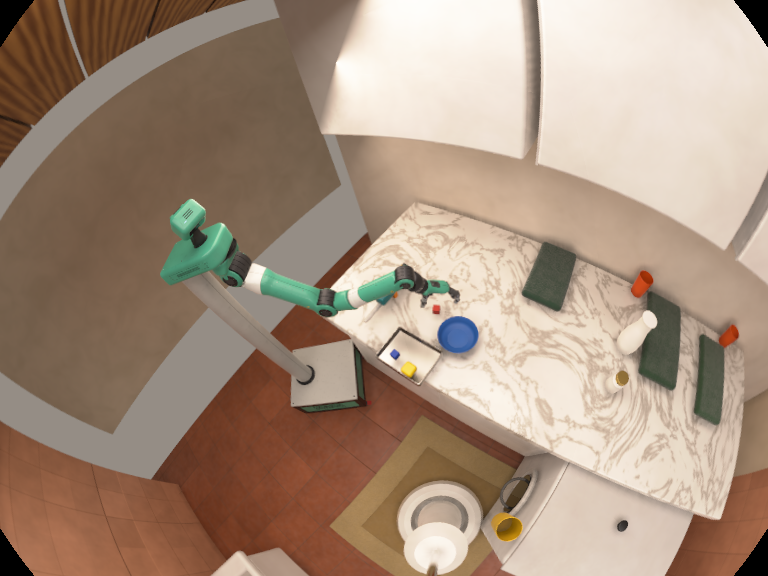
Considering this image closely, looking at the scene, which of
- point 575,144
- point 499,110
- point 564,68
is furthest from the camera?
point 499,110

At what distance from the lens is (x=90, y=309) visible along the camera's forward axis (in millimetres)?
1676

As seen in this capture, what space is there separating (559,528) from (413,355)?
1007 mm

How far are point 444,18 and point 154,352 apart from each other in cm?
398.2

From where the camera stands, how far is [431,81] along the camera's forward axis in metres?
0.771

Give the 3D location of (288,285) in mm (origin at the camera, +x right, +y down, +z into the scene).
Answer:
(-382, -10, 1047)

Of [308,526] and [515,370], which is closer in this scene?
[515,370]

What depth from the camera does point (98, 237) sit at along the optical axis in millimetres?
1590

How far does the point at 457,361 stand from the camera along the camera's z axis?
1108mm

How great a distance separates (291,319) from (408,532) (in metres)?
2.129

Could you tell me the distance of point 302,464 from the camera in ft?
5.649

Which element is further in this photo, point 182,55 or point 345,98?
point 182,55

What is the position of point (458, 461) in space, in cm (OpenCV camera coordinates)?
(50.2, 116.9, 153.6)

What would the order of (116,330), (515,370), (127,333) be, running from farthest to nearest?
(127,333) > (116,330) > (515,370)

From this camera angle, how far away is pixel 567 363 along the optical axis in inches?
38.12

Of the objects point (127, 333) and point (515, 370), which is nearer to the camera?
point (515, 370)

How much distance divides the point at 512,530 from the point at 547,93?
1412mm

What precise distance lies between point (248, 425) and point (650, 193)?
2.915 m

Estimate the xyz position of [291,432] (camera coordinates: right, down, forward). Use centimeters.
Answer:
(-74.4, 116.2, 189.9)

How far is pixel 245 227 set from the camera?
9.992ft

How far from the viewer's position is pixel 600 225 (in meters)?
1.055

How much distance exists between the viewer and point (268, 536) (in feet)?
4.432

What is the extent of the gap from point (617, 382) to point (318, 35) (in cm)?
192.5
